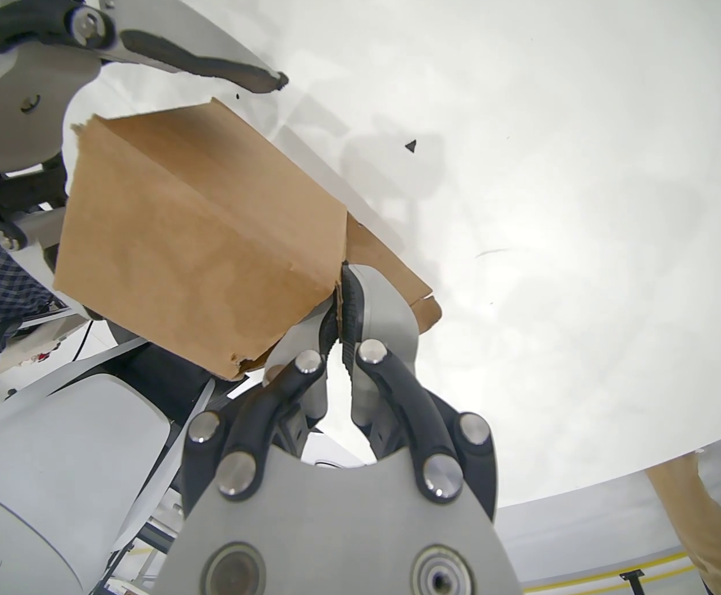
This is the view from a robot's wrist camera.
distance camera the surface at (323, 454)
Reply in plain English.
Answer:
The z-distance from the camera to the surface at (323, 454) is 151.4 centimeters.
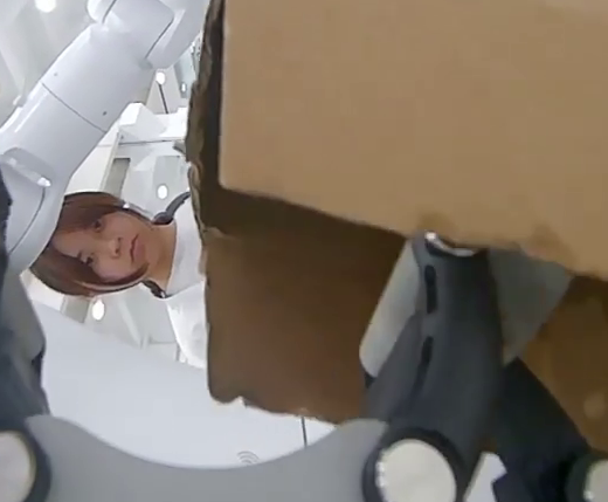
distance camera the surface at (108, 413)
Reply in plain English.
Answer:
The z-distance from the camera to the surface at (108, 413) is 41.2 centimeters.
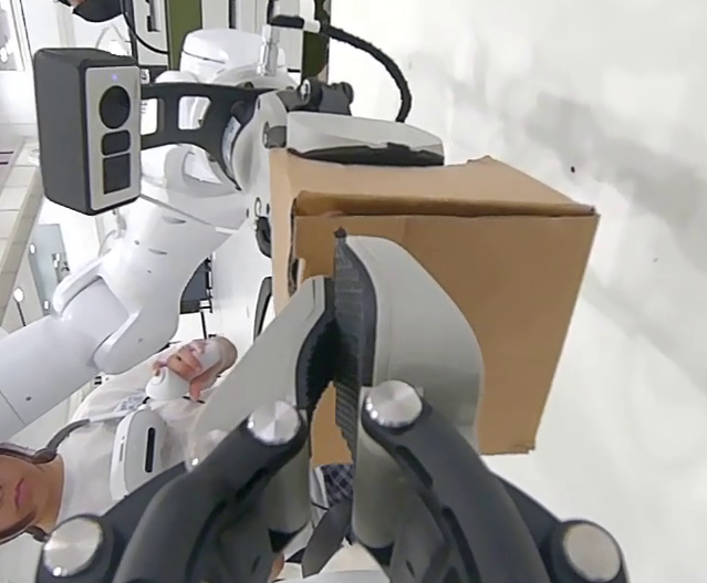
distance camera the surface at (281, 416)
Reply in plain English.
Answer:
The z-distance from the camera to the surface at (281, 416) is 8.5 centimeters.
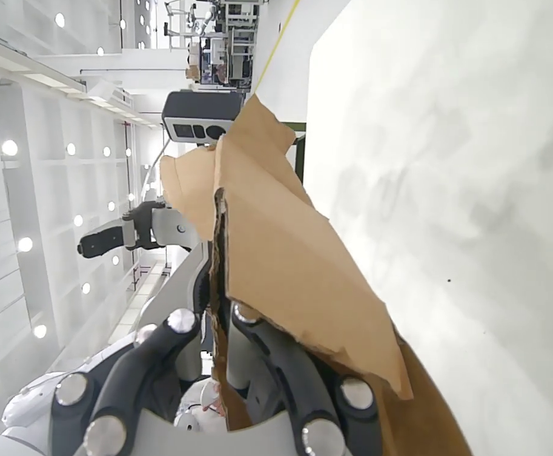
distance camera the surface at (130, 83)
Reply in plain English.
Answer:
The z-distance from the camera to the surface at (130, 83) is 464.6 centimeters.
